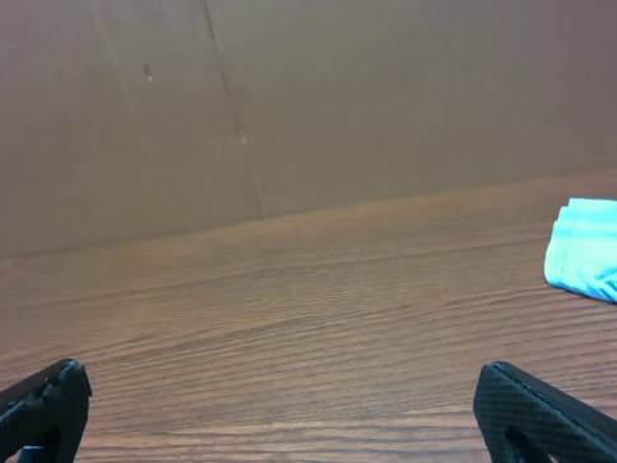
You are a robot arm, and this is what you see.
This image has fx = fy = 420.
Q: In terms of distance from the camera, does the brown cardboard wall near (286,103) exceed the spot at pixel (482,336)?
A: Yes.
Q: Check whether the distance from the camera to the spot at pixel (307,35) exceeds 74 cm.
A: No.
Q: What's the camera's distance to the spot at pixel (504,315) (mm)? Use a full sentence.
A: The spot at pixel (504,315) is at a depth of 367 mm.
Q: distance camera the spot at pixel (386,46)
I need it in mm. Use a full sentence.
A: The spot at pixel (386,46) has a depth from the camera of 527 mm.
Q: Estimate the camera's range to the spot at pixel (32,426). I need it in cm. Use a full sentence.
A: The z-distance from the camera to the spot at pixel (32,426) is 7.2 cm.
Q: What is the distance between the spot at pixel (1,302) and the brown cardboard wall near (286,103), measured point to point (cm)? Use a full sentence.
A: The straight-line distance between the spot at pixel (1,302) and the brown cardboard wall near (286,103) is 48.0 cm.
